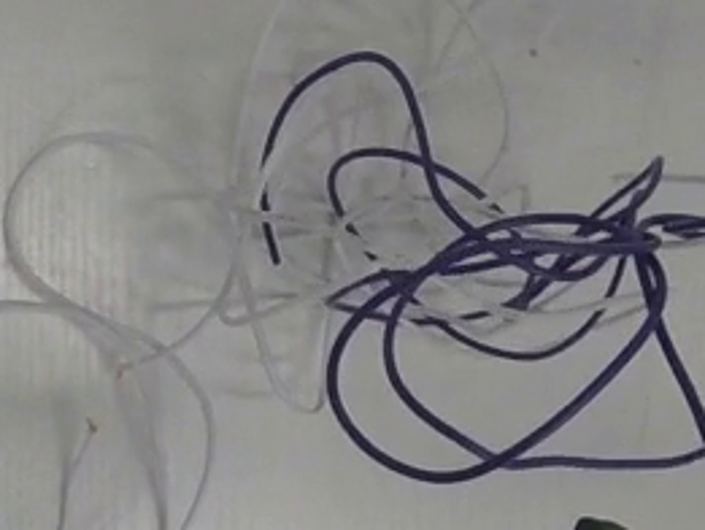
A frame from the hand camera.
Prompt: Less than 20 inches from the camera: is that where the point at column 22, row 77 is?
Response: yes

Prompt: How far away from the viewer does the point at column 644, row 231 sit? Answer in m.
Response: 0.307 metres

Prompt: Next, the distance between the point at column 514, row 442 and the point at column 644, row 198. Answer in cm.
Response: 7.7 centimetres

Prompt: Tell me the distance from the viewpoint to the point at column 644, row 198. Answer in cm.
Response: 30.7 centimetres

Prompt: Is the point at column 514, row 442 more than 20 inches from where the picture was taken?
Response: no

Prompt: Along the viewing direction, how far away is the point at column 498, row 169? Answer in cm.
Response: 28.5 centimetres

